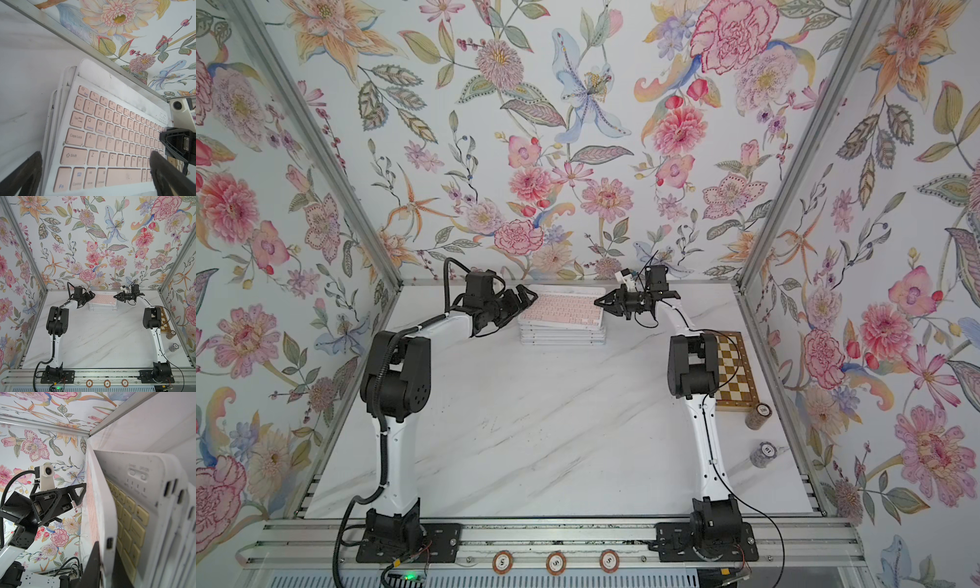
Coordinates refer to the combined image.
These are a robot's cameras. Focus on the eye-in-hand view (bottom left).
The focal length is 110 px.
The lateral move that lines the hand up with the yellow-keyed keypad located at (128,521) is 2.1 cm right.
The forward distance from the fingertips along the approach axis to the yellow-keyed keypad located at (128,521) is 1.1 cm.
